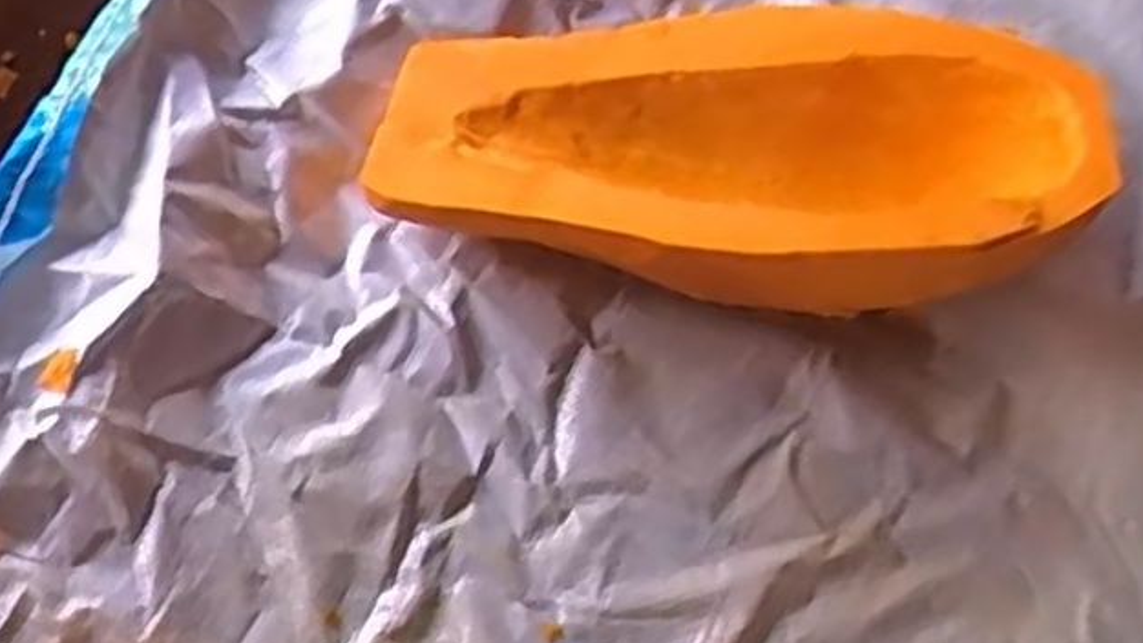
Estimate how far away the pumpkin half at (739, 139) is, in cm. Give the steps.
Opposite edges: (359, 173), (1124, 173)
Actual size ≈ 33.0 cm
Size in the image = 1124 - 359 = 765 px
Focal length ≈ 1280 px
Distance = focal length × actual size / size in the image = 1280 × 33.0 / 765 = 55.2 cm
